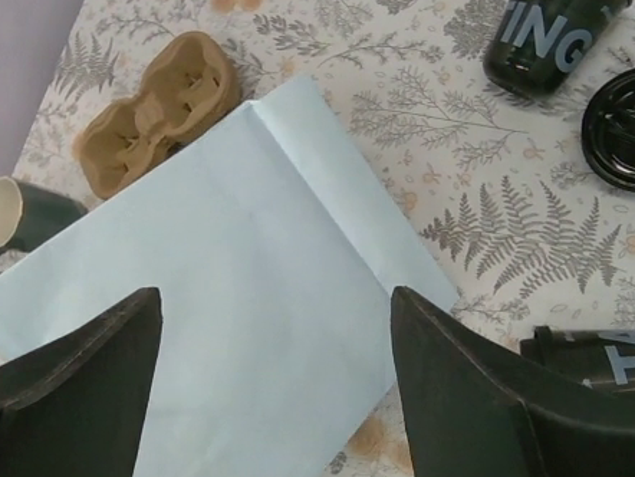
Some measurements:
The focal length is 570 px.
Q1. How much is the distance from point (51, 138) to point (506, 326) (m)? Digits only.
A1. 0.630

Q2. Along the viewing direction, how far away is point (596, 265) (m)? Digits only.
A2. 0.462

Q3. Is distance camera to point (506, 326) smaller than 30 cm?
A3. no

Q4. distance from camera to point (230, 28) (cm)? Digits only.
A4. 64.9

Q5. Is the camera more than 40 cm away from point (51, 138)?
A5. yes

